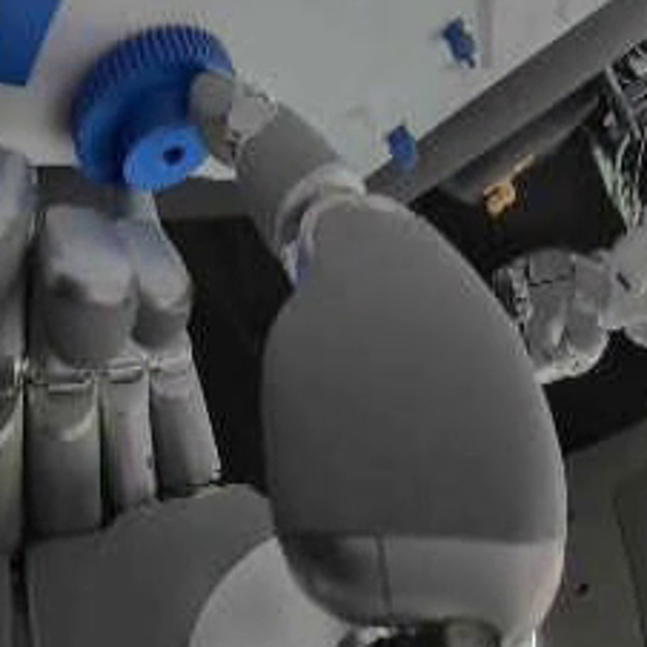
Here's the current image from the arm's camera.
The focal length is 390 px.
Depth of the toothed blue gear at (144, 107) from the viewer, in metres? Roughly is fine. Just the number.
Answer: 0.11
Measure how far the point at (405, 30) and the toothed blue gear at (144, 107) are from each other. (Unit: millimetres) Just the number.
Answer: 125
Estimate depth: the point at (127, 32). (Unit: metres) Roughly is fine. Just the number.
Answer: 0.09
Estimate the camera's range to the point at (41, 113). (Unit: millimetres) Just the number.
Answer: 92
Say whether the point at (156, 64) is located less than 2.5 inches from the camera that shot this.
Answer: No
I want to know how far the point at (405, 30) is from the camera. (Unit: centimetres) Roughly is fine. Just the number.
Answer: 16
